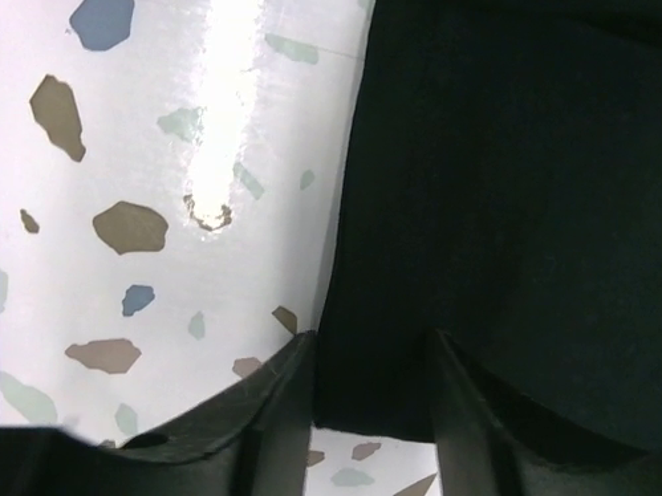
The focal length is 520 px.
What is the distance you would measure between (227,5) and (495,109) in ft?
0.218

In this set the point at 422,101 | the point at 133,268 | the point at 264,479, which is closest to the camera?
the point at 264,479

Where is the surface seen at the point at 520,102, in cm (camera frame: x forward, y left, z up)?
(12.4, -4.6, 3.5)

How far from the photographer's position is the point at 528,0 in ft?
0.380

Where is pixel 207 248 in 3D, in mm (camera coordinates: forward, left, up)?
(144, 33, 0)

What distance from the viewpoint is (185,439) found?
73mm

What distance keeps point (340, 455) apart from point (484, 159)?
103 millimetres

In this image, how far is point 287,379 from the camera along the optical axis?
0.104 metres

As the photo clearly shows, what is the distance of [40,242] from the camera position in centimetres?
14.4

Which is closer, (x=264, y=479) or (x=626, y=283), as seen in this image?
(x=264, y=479)

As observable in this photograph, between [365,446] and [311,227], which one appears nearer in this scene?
[311,227]

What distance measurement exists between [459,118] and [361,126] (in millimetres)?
24

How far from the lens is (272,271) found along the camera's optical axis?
0.145 metres

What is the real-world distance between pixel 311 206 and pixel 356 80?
0.109 feet

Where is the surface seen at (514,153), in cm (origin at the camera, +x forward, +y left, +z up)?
(12.8, -4.5, 2.4)

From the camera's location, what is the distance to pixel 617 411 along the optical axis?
0.486ft

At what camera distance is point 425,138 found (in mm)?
128

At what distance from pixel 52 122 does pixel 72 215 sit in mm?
23

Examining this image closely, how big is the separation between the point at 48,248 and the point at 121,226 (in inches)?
0.84

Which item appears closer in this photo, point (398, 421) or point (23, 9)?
point (23, 9)

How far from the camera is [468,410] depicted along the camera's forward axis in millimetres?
86

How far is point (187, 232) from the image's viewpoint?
5.60 inches

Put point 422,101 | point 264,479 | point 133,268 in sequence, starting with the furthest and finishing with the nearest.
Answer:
point 133,268
point 422,101
point 264,479
